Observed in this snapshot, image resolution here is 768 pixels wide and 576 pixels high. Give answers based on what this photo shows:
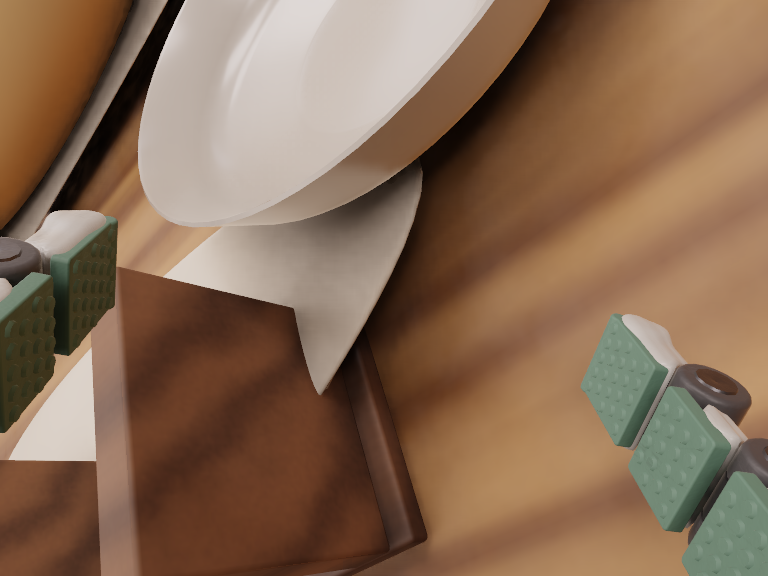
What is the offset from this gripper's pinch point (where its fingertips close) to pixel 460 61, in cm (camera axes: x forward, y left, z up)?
(2.1, -2.5, 6.7)

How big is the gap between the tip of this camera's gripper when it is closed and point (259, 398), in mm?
85

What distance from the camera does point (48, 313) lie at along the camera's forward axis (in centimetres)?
11.2

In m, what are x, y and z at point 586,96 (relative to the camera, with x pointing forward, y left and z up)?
(0.218, -0.071, 0.067)

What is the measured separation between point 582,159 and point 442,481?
124 mm

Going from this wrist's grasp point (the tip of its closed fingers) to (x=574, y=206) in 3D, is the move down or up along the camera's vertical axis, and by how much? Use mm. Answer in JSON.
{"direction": "up", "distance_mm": 32}

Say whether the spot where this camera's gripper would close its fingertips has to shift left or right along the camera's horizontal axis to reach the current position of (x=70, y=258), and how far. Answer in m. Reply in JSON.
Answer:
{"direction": "left", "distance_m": 0.055}

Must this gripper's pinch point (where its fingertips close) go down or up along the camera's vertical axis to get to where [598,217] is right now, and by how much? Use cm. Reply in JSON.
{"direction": "up", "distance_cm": 2.8}

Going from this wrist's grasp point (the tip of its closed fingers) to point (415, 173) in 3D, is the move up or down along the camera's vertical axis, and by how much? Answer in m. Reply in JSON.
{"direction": "up", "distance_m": 0.048}

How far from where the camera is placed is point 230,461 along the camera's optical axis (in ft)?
0.637

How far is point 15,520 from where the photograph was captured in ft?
0.949

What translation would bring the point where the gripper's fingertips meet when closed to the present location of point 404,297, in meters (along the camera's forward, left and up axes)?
(0.107, -0.012, 0.001)

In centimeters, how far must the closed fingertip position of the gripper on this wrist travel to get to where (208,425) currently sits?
7.9

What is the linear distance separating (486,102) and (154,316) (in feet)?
0.490

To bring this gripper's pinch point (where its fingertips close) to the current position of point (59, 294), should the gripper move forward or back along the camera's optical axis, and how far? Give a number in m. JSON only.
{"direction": "back", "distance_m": 0.030}

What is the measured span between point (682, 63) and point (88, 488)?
0.325 m

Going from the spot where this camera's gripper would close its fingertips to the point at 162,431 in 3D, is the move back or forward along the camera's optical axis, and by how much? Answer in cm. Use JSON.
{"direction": "forward", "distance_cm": 3.4}

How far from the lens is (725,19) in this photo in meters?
0.190

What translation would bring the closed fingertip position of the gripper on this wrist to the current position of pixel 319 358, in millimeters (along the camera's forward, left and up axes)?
(91, 21, -22)

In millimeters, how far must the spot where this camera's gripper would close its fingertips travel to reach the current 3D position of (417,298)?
104
